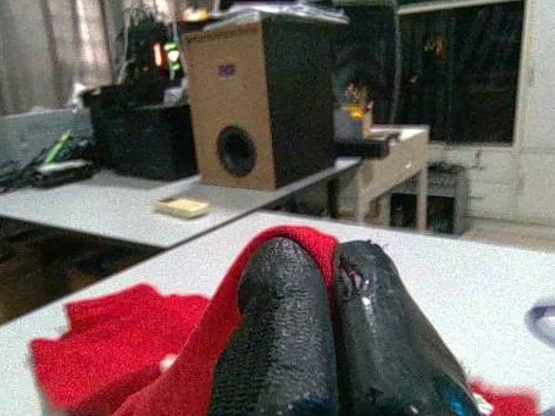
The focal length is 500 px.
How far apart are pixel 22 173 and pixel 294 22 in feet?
2.29

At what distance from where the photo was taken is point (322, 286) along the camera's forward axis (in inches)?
3.11

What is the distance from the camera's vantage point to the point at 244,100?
96.1cm

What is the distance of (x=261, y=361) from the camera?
6.1cm

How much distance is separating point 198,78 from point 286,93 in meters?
0.18

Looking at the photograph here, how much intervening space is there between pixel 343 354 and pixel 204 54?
39.04 inches

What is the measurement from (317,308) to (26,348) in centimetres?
48.6

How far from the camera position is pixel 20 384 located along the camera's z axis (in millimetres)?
416

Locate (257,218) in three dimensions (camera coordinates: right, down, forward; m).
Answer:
(-0.032, 0.019, 0.812)

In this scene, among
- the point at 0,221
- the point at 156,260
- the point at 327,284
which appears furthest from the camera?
the point at 0,221

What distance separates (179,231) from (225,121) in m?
0.30

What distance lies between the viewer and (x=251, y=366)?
61mm

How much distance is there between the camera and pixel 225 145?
1013 millimetres

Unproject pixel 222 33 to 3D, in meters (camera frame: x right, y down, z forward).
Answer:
(-0.103, -0.328, 0.955)

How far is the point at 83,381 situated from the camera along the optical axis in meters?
0.41

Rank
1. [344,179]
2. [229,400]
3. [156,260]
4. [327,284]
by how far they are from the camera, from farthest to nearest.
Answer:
[344,179] > [156,260] > [327,284] > [229,400]

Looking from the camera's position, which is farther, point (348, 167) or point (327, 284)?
point (348, 167)

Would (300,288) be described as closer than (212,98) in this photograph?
Yes

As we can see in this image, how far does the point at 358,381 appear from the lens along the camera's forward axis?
60mm

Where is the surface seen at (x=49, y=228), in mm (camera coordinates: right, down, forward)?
(-393, 37, 861)

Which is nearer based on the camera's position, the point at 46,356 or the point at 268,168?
the point at 46,356

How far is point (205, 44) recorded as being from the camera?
3.232ft
